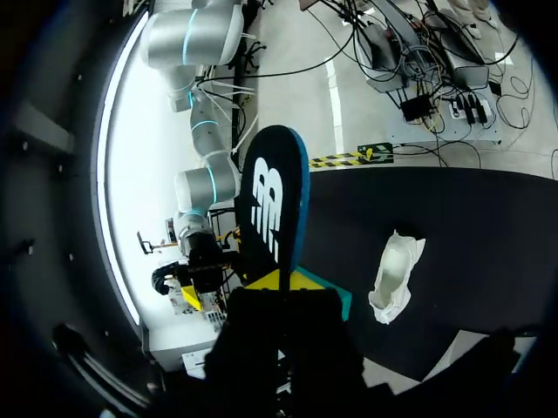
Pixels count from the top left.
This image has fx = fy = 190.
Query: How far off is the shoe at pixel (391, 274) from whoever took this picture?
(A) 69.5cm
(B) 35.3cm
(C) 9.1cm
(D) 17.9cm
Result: B
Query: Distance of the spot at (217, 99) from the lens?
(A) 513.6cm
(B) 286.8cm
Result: B
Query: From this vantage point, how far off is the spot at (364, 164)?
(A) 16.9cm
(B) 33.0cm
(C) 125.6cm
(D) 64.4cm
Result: C
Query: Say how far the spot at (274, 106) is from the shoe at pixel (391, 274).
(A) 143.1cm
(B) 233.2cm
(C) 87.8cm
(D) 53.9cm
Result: B
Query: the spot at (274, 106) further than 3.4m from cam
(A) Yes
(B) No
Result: B
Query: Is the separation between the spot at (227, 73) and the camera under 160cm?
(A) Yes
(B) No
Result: B
